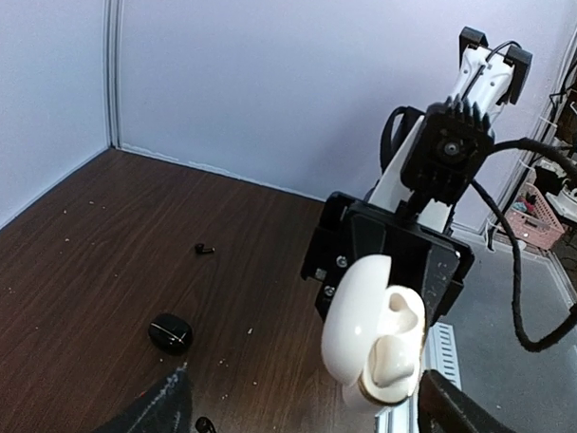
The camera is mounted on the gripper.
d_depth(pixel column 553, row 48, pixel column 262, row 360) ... 6.1cm.
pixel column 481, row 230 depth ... 69.7cm.
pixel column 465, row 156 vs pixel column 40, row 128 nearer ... Pixel column 465, row 156.
